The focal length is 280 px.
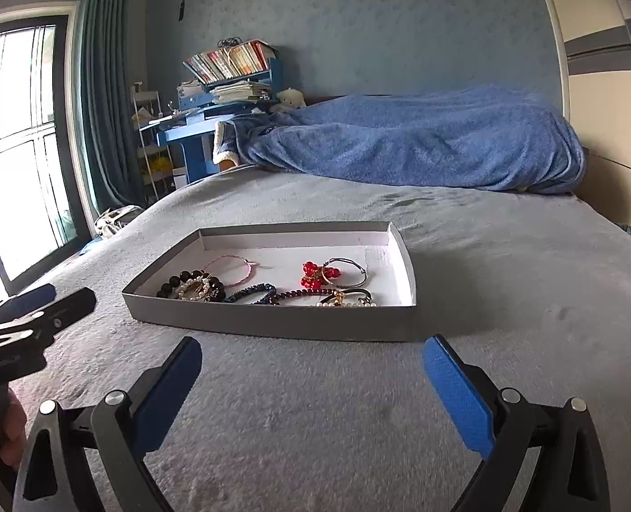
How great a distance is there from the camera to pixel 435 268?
32.3 centimetres

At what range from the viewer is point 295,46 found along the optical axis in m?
1.420

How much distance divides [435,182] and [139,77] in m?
2.403

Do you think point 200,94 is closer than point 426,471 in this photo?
No

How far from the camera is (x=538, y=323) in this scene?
203mm

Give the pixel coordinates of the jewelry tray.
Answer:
(277,322)

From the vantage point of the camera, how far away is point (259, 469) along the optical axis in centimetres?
12.4

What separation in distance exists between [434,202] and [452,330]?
0.426 metres

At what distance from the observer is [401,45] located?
1257mm

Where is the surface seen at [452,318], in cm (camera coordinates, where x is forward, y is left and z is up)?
(23.5, -13.0, -5.8)

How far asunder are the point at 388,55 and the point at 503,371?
5.788ft

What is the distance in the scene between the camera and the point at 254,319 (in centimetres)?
22.2

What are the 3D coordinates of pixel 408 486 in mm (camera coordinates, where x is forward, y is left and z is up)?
(106, -52, -126)

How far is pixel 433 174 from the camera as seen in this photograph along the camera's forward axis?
789mm

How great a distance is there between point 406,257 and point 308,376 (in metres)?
0.158

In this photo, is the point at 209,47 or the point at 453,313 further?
the point at 209,47

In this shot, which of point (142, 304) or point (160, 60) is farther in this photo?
point (160, 60)

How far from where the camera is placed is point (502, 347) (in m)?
0.190

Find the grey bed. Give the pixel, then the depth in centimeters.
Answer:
(515, 283), 27.1 centimeters
